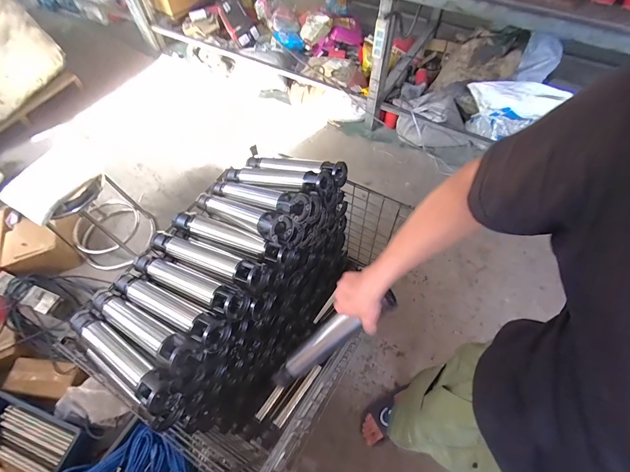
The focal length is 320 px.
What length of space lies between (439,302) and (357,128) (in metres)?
1.24

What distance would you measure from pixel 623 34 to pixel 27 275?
2.72 meters

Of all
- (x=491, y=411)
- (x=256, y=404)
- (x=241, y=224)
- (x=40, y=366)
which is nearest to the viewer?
(x=491, y=411)

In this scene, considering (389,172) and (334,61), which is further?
(334,61)

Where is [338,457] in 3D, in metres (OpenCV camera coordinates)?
(0.090, 0.859, 1.243)

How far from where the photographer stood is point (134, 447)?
107.0 cm

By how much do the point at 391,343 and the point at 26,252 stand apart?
1729mm

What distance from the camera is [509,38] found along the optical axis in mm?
2203

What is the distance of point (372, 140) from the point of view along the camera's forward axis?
2084 millimetres

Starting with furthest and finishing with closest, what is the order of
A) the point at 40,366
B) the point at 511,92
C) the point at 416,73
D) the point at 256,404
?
the point at 416,73
the point at 511,92
the point at 40,366
the point at 256,404

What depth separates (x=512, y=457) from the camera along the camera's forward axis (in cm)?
41.3

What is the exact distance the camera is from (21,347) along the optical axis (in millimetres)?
1388

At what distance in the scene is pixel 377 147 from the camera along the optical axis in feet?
6.67

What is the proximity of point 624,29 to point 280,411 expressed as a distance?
1.91 m

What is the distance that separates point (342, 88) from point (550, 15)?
3.771 feet

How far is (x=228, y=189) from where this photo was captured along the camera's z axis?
977 millimetres

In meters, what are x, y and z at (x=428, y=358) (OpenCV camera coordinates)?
(0.494, 0.535, 1.397)

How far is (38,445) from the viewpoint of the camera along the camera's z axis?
120.9cm

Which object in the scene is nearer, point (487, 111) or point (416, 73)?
point (487, 111)

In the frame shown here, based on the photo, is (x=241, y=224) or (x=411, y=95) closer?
(x=241, y=224)

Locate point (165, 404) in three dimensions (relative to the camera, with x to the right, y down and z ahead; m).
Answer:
(-0.306, 0.346, 0.658)

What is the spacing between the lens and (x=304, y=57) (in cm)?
248.0

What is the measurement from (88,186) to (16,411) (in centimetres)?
91.3
